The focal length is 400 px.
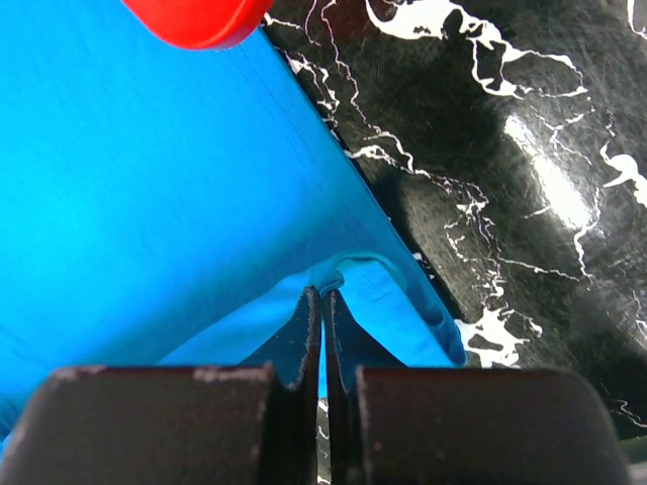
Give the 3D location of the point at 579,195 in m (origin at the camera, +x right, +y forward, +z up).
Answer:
(0.105, 0.164, 0.021)

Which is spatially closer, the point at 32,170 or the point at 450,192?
the point at 450,192

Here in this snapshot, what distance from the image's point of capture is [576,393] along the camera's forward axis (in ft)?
0.108

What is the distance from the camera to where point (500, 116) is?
0.160 metres

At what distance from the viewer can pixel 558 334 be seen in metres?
0.195

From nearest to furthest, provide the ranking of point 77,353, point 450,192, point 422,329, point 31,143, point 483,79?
1. point 483,79
2. point 450,192
3. point 422,329
4. point 31,143
5. point 77,353

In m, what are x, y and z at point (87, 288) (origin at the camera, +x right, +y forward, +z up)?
(-0.182, 0.297, -0.032)

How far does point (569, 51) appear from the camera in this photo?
0.143 meters

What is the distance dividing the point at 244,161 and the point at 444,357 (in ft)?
0.483

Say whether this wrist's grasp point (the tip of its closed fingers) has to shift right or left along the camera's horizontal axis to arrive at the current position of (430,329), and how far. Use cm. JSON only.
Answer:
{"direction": "right", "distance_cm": 5.5}

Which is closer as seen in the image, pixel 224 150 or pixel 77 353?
pixel 224 150

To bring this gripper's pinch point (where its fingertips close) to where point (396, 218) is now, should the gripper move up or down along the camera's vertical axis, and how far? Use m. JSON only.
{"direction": "up", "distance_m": 0.033}

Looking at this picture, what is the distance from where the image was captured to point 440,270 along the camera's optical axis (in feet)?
0.653

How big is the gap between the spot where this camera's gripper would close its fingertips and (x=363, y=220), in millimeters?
63

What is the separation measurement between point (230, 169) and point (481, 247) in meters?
0.133

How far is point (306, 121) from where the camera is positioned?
185 mm

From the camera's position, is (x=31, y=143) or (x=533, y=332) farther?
(x=31, y=143)

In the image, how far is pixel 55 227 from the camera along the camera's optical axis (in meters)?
0.277

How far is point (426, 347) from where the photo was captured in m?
0.206

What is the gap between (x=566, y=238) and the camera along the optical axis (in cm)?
17.3

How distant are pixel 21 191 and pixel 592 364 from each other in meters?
0.366

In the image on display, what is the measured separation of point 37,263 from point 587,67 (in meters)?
0.366

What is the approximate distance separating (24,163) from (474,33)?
27.9cm

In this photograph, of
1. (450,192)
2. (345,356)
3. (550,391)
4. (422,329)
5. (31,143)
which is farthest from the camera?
(31,143)

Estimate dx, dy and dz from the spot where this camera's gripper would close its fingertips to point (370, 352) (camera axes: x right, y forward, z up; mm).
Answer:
(11, -62, -4)

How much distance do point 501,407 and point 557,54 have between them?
15.8 centimetres

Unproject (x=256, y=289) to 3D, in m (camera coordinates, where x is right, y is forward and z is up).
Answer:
(-0.044, 0.244, -0.026)
